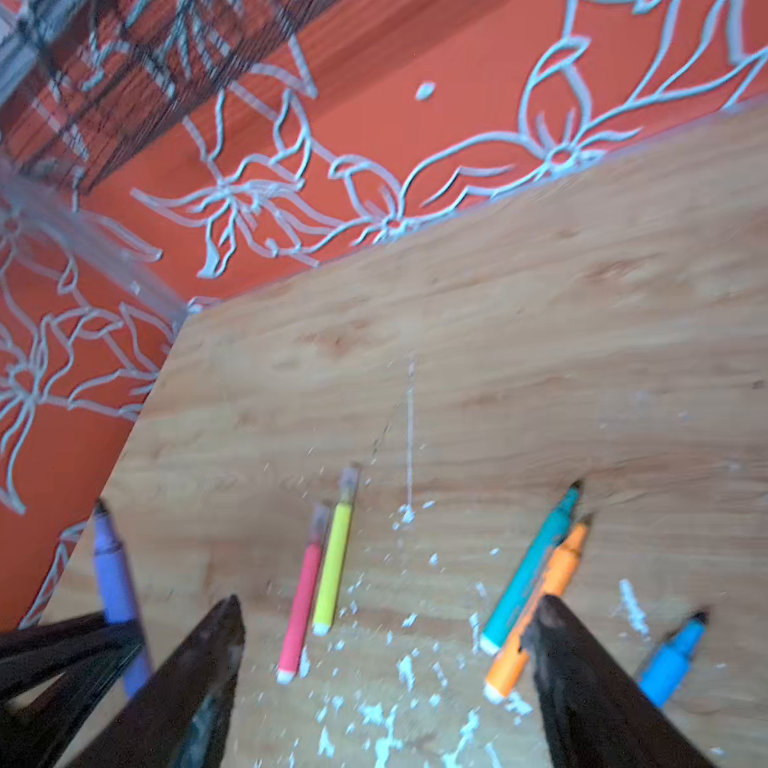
If this photo were printed on thin paper and held up to a light, would the purple pen at <113, 572> look to the left or right of the pink pen at <301, 607> when seen from the front?
A. left
B. right
A.
If the camera faces along -z, as in OpenGL, which would have the larger z coordinate, the pink pen at <301, 607> or the purple pen at <113, 572>?
A. the pink pen
B. the purple pen
B.
If this photo were mirrored by mistake, on which side of the purple pen at <113, 572> would the yellow pen at <340, 530> appear, right or left?
A. right
B. left
B.
If the camera faces along -z, as in OpenGL, which would have the larger z coordinate, the pink pen at <301, 607> or the purple pen at <113, 572>?
A. the pink pen
B. the purple pen
B.
